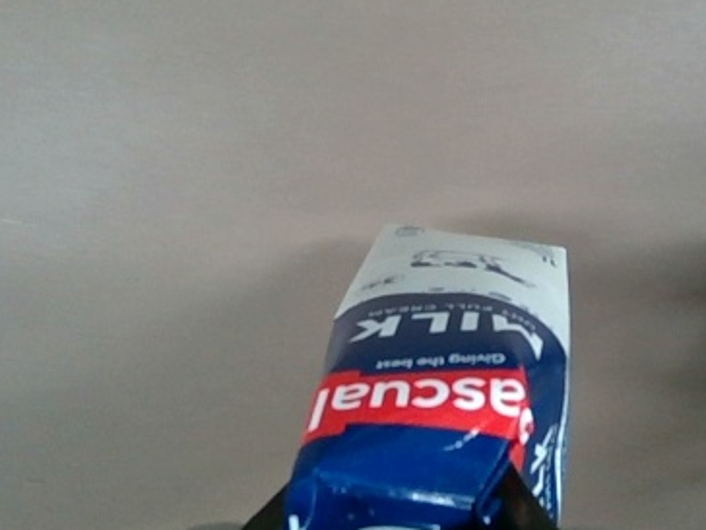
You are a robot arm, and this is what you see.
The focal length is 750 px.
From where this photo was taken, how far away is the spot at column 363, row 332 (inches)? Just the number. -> 6.7
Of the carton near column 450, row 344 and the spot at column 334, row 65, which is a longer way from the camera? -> spot at column 334, row 65
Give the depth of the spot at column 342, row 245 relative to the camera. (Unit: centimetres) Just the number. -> 37.8
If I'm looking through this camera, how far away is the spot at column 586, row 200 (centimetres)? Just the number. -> 36.5
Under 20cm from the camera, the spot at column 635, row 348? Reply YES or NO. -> NO
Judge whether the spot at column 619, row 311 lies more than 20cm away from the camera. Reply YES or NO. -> YES
